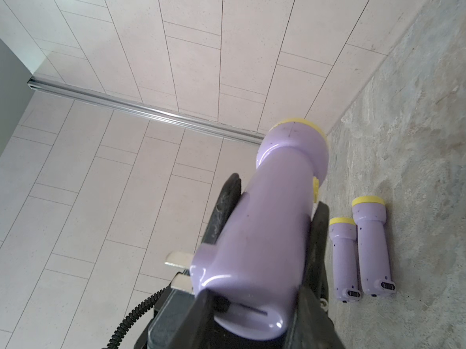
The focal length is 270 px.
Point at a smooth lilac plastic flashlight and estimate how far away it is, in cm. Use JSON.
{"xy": [369, 209], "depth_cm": 38.1}
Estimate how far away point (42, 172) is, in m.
0.79
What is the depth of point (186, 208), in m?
0.79
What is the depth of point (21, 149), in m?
0.81
